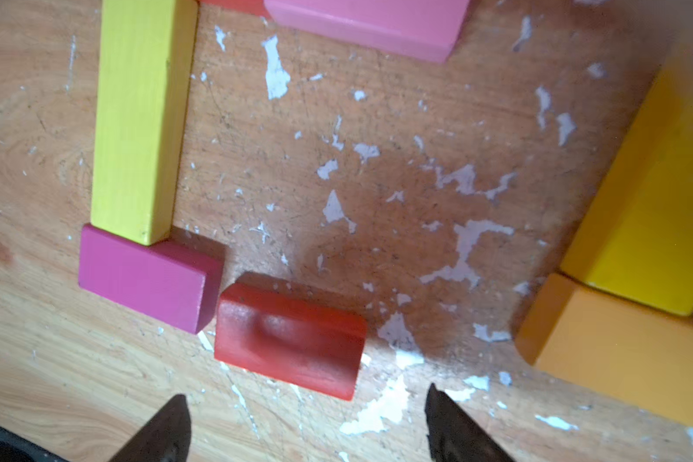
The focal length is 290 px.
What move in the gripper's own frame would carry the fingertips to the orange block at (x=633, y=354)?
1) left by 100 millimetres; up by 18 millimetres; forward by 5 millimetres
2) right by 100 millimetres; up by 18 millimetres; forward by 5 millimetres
2)
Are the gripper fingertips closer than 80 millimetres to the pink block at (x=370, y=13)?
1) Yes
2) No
2)
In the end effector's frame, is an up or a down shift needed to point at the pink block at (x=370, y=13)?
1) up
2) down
1)
